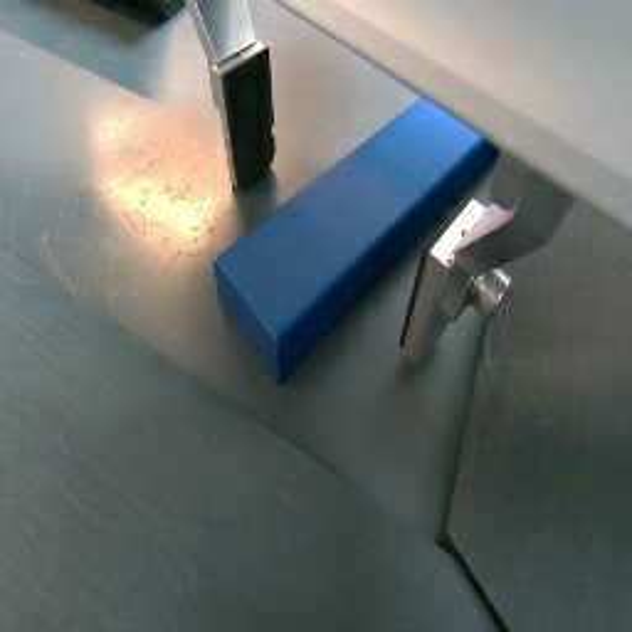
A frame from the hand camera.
> Does the spot at column 171, row 38 or the spot at column 349, row 564 sit farther from the camera?
the spot at column 171, row 38
> Would you say the spot at column 218, row 413 or the spot at column 297, row 117 is farther from the camera?
the spot at column 297, row 117
> How much distance separates the camera from the spot at column 18, row 97?
188 millimeters
> The spot at column 450, row 60 is how far from the camera?
67 millimeters
> how far is it the spot at column 349, row 564 to the spot at column 18, row 97
222 millimeters
> Between the spot at column 171, row 38 and the spot at column 218, row 413, how far is it?
191 millimeters
> How far apart are the spot at column 618, row 245 and the spot at column 297, row 117 in real space, point to point?
139 millimeters
